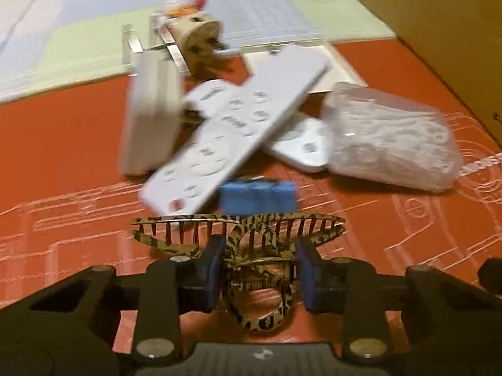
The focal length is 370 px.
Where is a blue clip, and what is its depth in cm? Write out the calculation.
Position in the image: (256, 196)
Edges: (219, 198), (296, 194)
Size in the image = √((296 − 219)² + (198 − 194)²) = 77 px
Physical size ≈ 4.1 cm
Distance from the camera = focal length × physical size ÷ size in the image = 370 × 4.1 ÷ 77 = 19.7 cm
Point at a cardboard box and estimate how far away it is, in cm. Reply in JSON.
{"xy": [491, 37], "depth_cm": 22.8}
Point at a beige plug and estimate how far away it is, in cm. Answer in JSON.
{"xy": [196, 46], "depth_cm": 27.9}
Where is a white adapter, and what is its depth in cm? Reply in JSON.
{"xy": [147, 117], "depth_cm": 18.6}
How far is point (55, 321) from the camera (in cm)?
6.1
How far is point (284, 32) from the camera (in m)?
0.354
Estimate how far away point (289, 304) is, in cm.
14.6
